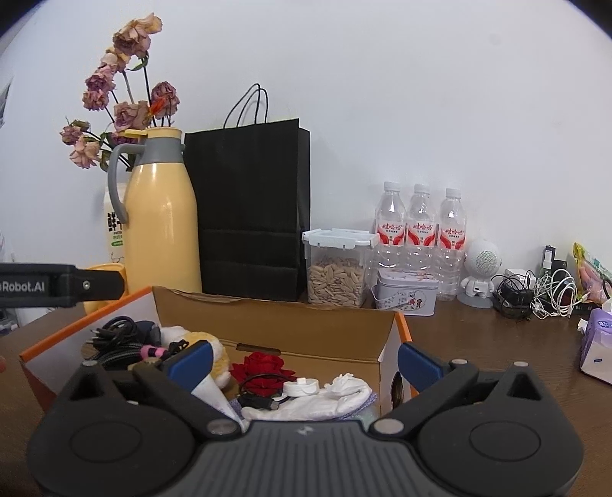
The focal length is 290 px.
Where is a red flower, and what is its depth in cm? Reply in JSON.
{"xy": [264, 365], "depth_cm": 25.4}
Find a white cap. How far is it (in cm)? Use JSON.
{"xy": [302, 387], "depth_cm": 20.0}
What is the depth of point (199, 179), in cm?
51.4
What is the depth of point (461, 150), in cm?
48.7
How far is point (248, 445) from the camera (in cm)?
4.9
